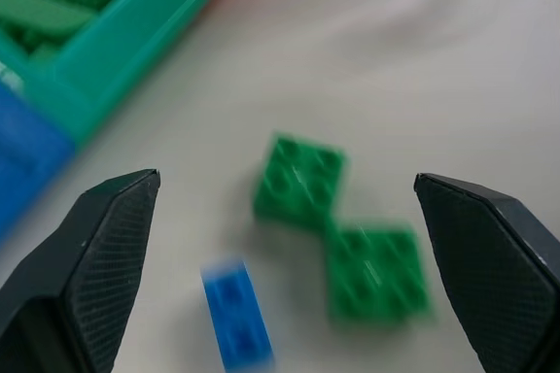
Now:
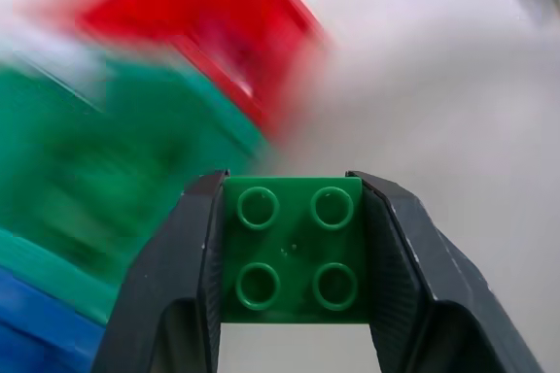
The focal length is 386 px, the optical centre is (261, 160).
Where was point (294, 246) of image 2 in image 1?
moved
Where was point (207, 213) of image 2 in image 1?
on the gripper
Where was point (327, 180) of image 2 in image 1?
moved
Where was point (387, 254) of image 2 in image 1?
on the gripper
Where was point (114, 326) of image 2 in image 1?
on the gripper
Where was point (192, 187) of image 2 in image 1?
on the gripper
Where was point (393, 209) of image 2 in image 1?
on the gripper
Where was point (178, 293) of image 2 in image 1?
on the gripper
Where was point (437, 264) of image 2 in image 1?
on the gripper
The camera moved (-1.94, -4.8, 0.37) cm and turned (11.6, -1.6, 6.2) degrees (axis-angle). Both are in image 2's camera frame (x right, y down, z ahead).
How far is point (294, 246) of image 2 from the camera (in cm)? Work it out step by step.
Same point in image 1: it moved, so can't triangulate
Depth ≈ 8.0 cm
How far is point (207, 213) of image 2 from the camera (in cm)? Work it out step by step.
Same point in image 1: it moves with the camera, so can't triangulate
Depth ≈ 7.2 cm
